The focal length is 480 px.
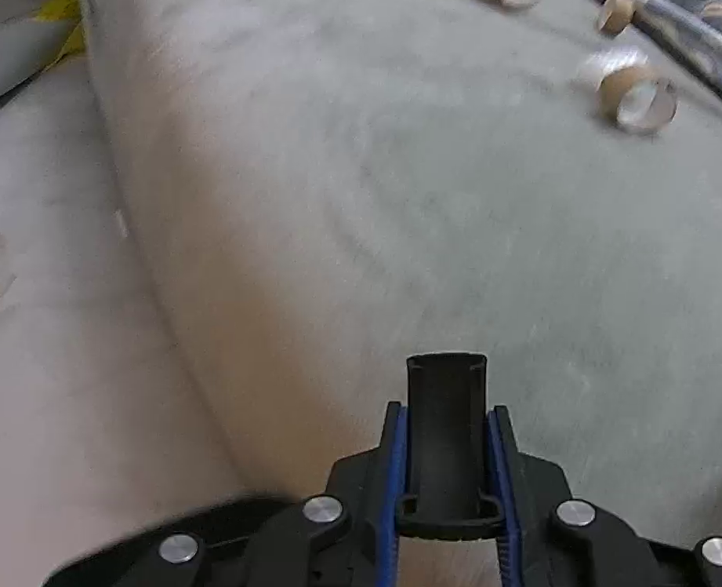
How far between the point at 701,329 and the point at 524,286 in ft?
0.275

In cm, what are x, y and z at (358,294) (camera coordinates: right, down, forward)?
(-0.1, 0.0, 17.6)

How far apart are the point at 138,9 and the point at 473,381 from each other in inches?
18.22

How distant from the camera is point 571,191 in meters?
0.207

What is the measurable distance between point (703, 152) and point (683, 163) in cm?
4.5

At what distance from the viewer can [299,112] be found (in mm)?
227

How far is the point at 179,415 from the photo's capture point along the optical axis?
0.549 metres

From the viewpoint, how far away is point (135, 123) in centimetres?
36.8

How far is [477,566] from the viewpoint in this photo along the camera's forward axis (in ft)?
0.431

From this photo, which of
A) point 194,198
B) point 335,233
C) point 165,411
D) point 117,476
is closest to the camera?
point 335,233

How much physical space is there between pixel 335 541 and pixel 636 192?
22.4cm

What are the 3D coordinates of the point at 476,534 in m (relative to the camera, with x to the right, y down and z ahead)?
(0.020, 0.045, 0.080)

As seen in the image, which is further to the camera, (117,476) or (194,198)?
(117,476)

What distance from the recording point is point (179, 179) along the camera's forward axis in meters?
0.266

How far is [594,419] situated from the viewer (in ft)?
0.465

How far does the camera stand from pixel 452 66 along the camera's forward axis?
0.267 metres

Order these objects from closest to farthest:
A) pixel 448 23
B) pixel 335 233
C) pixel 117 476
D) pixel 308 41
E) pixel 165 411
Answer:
1. pixel 335 233
2. pixel 308 41
3. pixel 448 23
4. pixel 117 476
5. pixel 165 411

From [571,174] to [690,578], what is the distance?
0.199 m

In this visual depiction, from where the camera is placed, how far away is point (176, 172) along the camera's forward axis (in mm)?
269

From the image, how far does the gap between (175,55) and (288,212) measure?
0.614ft

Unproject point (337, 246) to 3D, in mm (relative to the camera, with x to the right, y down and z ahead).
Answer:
(-9, -18, 186)

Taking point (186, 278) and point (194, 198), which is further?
point (186, 278)

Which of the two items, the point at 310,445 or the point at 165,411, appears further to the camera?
the point at 165,411
